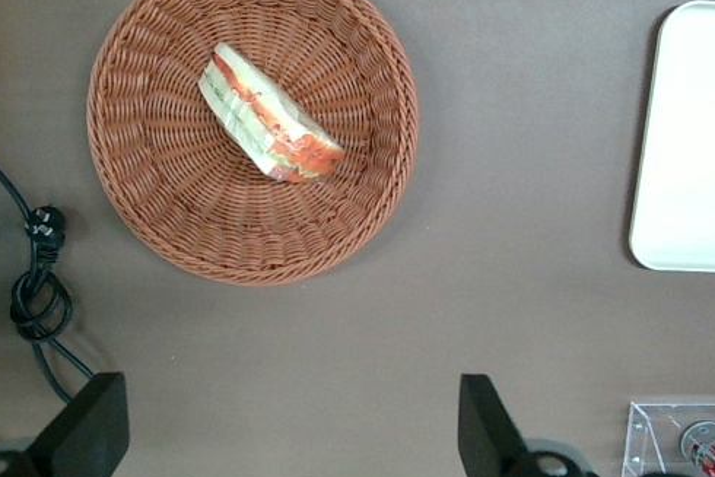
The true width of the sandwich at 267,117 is 57 mm.
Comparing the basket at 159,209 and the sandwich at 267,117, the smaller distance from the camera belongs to the sandwich.
